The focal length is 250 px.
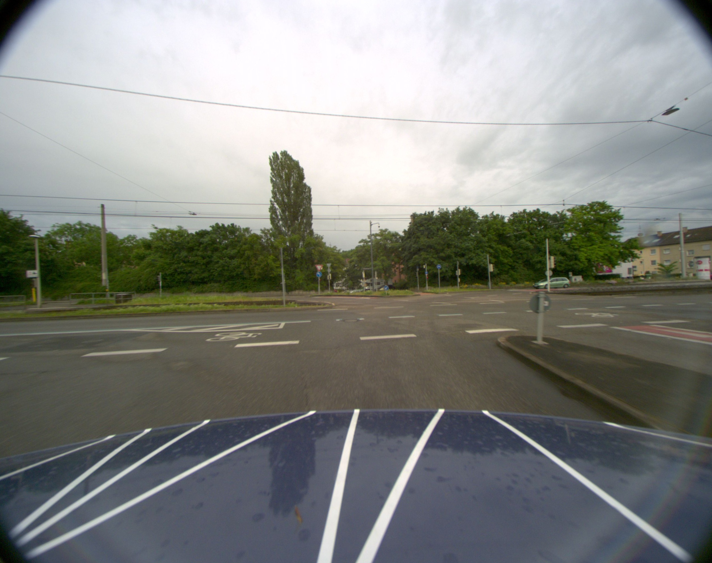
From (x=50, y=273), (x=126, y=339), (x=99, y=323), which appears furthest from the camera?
(x=50, y=273)

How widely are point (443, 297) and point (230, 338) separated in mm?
18664

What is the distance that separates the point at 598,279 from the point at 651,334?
55.6m

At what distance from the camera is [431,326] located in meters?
8.43

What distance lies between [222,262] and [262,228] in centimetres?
762

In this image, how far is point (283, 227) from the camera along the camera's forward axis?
138 feet

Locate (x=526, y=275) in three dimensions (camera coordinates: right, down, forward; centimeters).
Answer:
(2840, -141, 4184)

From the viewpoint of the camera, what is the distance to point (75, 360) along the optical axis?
217 inches

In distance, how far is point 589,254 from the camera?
135 feet

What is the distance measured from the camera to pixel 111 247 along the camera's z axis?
130ft

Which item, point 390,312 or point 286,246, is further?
point 286,246

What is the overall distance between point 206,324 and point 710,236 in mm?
92225

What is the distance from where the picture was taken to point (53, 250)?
31650mm

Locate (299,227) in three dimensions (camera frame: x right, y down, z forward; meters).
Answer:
(-10.00, -9.80, 43.42)

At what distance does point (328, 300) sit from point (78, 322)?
13.6 metres

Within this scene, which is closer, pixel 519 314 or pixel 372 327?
pixel 372 327

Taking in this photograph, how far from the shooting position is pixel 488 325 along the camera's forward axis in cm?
857

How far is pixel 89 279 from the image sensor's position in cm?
3406

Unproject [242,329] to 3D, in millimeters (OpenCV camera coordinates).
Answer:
(-3996, 1553, 8667)

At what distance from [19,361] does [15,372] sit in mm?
1126

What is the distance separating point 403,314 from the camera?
37.8 feet

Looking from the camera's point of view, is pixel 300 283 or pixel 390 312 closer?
pixel 390 312

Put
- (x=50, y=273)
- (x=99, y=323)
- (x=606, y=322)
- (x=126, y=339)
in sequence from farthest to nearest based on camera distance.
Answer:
(x=50, y=273), (x=99, y=323), (x=606, y=322), (x=126, y=339)
